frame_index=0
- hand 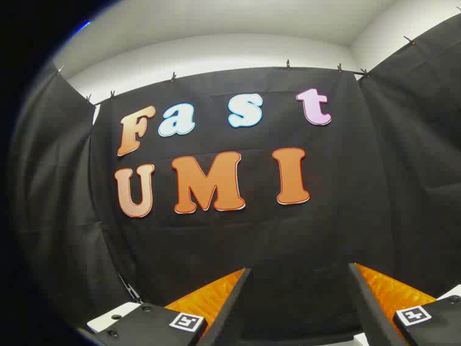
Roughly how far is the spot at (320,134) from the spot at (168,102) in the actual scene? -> approx. 102.2 cm
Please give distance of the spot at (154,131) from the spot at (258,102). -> approx. 68.2 cm
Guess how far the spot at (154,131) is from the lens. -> approx. 121.3 cm
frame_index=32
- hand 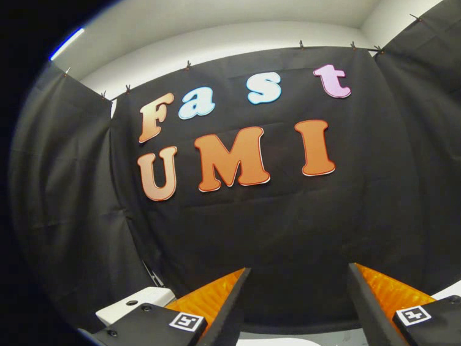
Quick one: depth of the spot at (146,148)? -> approx. 127.4 cm
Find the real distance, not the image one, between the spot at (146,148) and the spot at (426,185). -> approx. 174.4 cm
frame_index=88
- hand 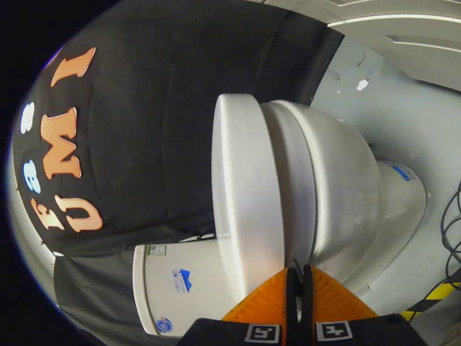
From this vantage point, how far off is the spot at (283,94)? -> approx. 91.2 cm
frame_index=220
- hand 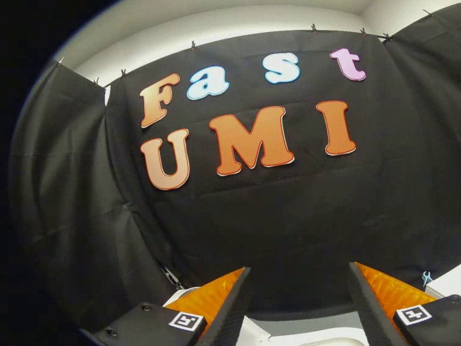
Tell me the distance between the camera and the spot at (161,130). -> approx. 111.6 cm
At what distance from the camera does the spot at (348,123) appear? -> approx. 89.1 cm
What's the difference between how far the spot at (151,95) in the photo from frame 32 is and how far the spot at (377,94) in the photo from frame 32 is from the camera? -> approx. 47.3 cm
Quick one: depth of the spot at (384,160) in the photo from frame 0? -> approx. 93.8 cm
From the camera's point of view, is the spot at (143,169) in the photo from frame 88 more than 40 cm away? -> yes
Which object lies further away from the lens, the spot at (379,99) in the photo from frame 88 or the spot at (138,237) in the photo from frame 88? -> the spot at (138,237) in the photo from frame 88
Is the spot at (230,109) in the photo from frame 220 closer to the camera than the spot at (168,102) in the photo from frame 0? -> yes
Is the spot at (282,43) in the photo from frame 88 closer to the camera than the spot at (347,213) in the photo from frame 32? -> yes
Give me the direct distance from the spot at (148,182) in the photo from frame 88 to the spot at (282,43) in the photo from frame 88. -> approx. 102.6 cm
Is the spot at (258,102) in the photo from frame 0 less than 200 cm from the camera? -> yes
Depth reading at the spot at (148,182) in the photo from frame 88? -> approx. 106.9 cm
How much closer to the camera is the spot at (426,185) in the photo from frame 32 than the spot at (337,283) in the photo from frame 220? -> 16.8 cm
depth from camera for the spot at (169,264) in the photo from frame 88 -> approx. 53.7 cm
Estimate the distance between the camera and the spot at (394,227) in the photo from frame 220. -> approx. 78.1 cm
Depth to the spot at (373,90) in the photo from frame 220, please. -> approx. 86.4 cm
